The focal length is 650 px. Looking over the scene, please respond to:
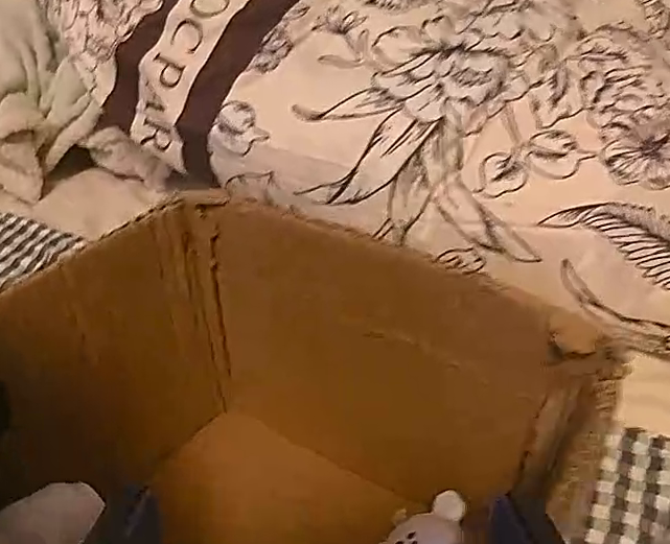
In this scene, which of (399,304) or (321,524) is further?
(321,524)

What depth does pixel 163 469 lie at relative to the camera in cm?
35.2

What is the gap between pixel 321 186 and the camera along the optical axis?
18.99 inches

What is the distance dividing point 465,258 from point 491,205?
0.143 ft

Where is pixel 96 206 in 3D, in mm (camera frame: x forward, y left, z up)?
(650, 251, 73)

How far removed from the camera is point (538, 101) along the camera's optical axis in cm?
45.2

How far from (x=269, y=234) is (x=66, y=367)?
4.58 inches

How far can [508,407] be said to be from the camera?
10.39 inches

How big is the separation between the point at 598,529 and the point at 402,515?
11.4 centimetres

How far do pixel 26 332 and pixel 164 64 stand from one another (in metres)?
0.33

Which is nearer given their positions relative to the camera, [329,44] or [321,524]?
[321,524]

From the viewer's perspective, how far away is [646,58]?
18.46 inches

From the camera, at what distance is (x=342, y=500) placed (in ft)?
1.09

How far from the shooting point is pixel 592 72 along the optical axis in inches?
17.95

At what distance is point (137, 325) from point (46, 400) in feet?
0.20

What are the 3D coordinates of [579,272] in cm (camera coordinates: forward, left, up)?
(42.8, -17.0, 0.2)

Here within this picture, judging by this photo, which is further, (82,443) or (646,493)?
(646,493)

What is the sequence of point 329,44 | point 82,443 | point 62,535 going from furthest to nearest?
1. point 329,44
2. point 82,443
3. point 62,535

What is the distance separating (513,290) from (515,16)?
33.3cm

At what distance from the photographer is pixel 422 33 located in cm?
47.8

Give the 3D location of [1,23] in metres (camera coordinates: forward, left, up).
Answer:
(0.675, 0.403, 0.313)

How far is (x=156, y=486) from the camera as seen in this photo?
1.121 feet

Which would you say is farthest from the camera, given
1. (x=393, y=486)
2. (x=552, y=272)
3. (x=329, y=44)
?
(x=329, y=44)
